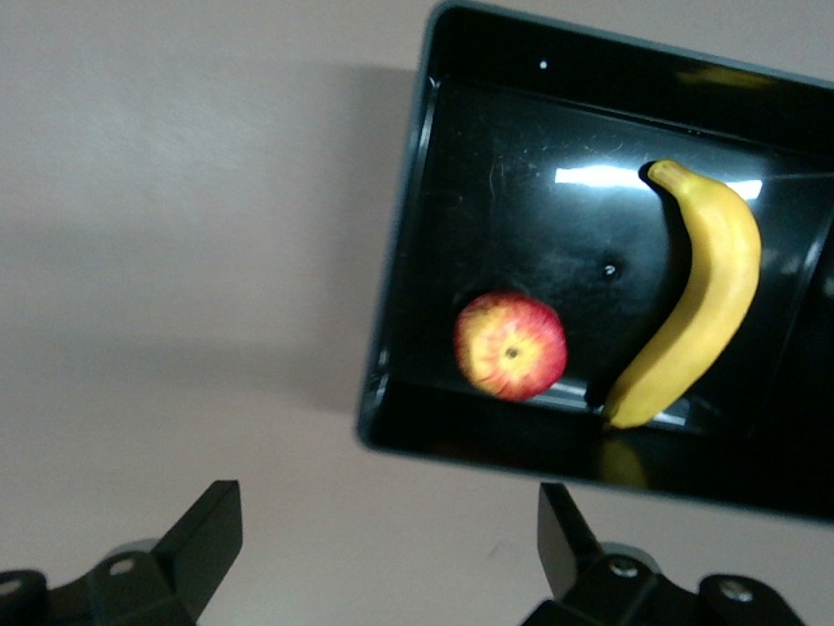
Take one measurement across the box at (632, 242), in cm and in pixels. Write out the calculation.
True span: about 24.6 cm
Endpoints: (592, 484), (665, 49)
Span in the image = sqrt((665 - 592)^2 + (484 - 49)^2) = 441 px
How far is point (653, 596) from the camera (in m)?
0.10
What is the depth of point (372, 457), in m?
0.40
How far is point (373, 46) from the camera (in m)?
0.34
